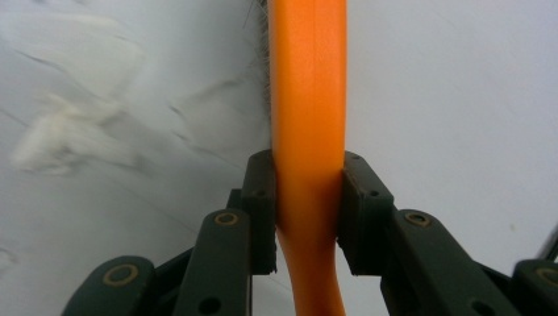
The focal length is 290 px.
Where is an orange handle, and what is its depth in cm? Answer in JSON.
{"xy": [307, 21], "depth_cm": 8.0}
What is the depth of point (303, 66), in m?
0.082
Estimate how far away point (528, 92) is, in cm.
19.1
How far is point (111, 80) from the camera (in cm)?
13.6
